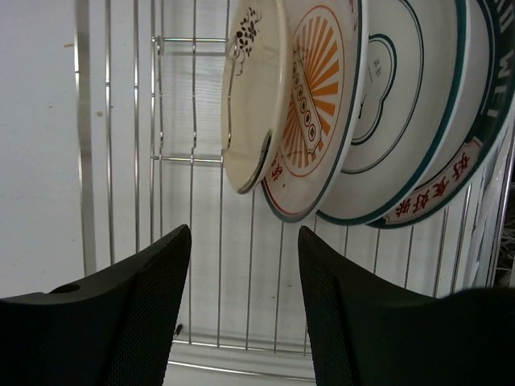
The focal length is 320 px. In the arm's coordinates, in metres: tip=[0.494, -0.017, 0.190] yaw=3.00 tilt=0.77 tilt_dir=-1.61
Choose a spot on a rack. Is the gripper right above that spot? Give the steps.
Rack: pixel (149, 62)
Going straight down, the gripper lands at: (263, 203)
Offset right in the picture ≈ -0.122 m
Offset up in the picture ≈ 0.131 m
Picture right, in the arm's axes = (cos(yaw), sin(yaw)) = (cos(3.00), sin(3.00)) = (-0.990, 0.141)
Picture up, in the arm's axes = (-sin(yaw), cos(yaw)) = (-0.141, -0.990)
Move = offset right * picture right + offset up * picture up = -0.122 * (-0.990, 0.141) + 0.131 * (-0.141, -0.990) = (0.102, -0.147) m
Goal = tip + move = (0.494, -0.017) + (0.102, -0.147) = (0.596, -0.164) m
Length of the move = sqrt(0.102^2 + (-0.147)^2) = 0.179 m
Lined up (within 0.02 m)? 0.179 >= 0.02, so no
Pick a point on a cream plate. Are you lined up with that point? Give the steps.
Cream plate: pixel (414, 86)
Going straight down, the gripper lands at: (263, 203)
Offset right in the picture ≈ 0.087 m
Offset up in the picture ≈ 0.073 m
Picture right, in the arm's axes = (cos(yaw), sin(yaw)) = (cos(3.00), sin(3.00)) = (-0.990, 0.141)
Picture up, in the arm's axes = (-sin(yaw), cos(yaw)) = (-0.141, -0.990)
Move = offset right * picture right + offset up * picture up = 0.087 * (-0.990, 0.141) + 0.073 * (-0.141, -0.990) = (-0.096, -0.060) m
Goal = tip + move = (0.494, -0.017) + (-0.096, -0.060) = (0.398, -0.077) m
Length of the move = sqrt((-0.096)^2 + (-0.060)^2) = 0.113 m
Lined up (within 0.02 m)? 0.113 >= 0.02, so no
